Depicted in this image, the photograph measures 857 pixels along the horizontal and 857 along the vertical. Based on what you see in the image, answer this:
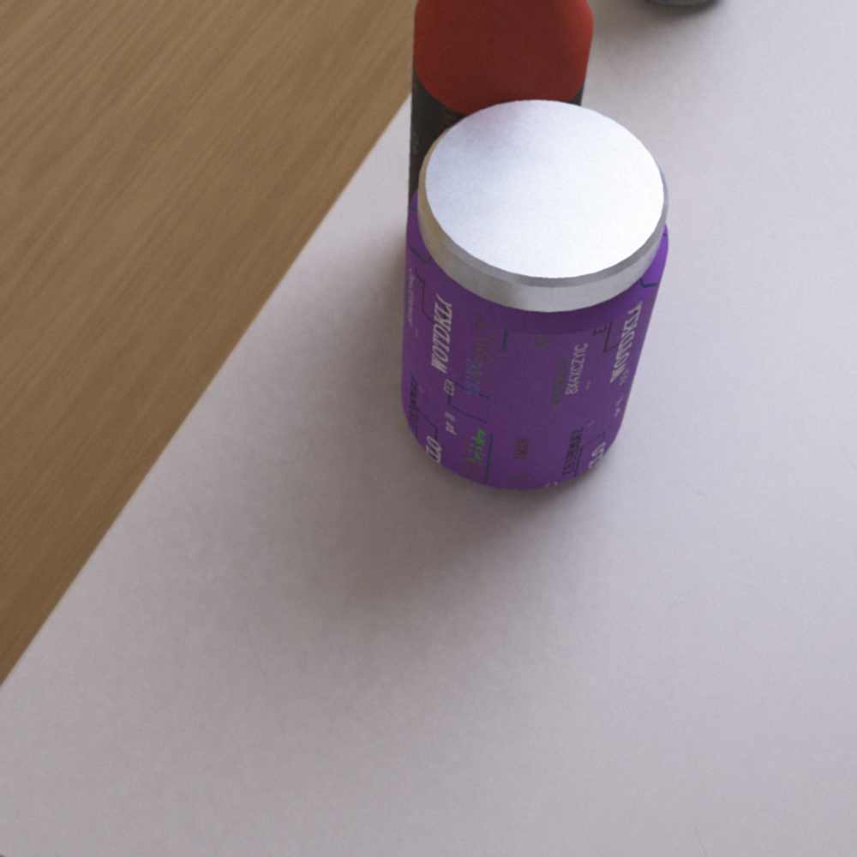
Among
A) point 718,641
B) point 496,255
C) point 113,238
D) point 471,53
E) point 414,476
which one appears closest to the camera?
point 496,255

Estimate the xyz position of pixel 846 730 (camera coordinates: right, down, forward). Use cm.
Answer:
(13.2, 9.6, 44.3)

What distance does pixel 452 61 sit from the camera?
43.4 centimetres

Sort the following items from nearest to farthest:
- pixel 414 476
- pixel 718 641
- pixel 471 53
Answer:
1. pixel 471 53
2. pixel 718 641
3. pixel 414 476

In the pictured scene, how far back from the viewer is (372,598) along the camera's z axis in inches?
18.21

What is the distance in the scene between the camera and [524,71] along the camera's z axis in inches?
16.97

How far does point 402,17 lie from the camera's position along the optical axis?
55.25 inches

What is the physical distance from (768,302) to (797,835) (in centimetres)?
20.6

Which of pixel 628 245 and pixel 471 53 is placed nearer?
pixel 628 245

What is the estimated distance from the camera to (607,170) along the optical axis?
1.362 feet

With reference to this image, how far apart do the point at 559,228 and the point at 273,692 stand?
0.560ft

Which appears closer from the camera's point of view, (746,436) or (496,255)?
(496,255)

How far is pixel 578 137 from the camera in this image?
1.385 ft

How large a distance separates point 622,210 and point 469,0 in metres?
0.081

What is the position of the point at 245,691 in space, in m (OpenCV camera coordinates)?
(-0.058, 0.083, 0.443)

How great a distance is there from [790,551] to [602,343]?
116 millimetres

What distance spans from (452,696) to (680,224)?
0.723 feet

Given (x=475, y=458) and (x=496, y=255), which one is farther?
(x=475, y=458)

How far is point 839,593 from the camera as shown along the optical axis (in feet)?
1.540

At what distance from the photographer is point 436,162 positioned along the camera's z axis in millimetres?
415

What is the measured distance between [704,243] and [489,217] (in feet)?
0.571

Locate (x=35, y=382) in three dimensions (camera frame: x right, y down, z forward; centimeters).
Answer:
(-27.9, -3.3, 99.3)

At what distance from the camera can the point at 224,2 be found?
103.5 cm
